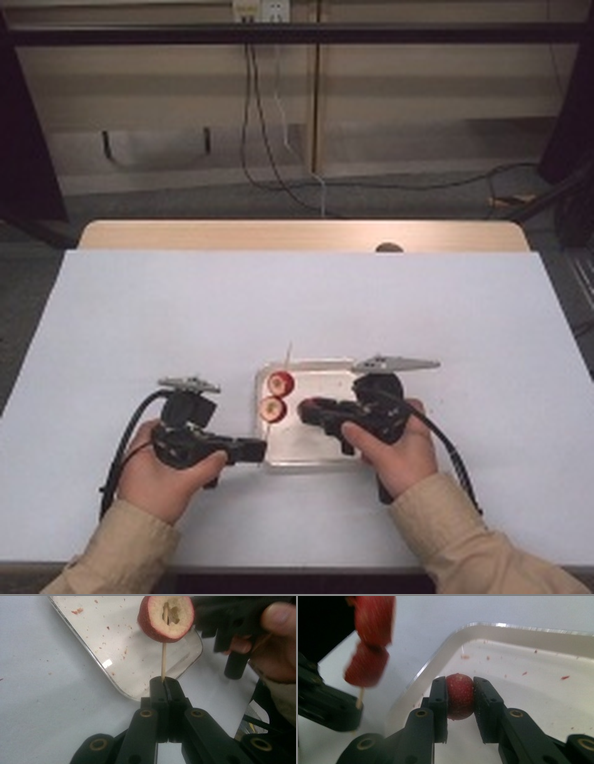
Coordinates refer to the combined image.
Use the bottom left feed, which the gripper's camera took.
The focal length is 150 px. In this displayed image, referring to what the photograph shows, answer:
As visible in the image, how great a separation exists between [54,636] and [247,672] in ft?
1.041

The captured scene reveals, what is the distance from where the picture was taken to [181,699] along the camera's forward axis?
82mm

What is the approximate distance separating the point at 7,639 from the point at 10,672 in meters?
0.027

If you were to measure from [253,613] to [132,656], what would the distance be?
0.113 m

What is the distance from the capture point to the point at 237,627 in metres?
0.126

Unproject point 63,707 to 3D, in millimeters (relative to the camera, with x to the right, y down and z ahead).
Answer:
(-64, 21, 114)

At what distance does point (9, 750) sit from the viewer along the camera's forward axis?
92 mm

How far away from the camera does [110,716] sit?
130 mm

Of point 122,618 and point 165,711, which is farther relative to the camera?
point 122,618

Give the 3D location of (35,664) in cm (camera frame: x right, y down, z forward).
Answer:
(-8.6, -1.2, 11.6)

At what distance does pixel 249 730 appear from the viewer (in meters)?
1.314

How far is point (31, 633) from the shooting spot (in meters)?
0.122

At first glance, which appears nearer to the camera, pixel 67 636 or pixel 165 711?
pixel 165 711

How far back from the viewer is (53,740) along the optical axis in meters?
0.105

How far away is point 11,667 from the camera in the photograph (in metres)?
0.107

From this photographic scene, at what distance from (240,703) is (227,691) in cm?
3.3

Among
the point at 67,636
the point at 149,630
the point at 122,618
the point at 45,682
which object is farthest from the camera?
the point at 122,618
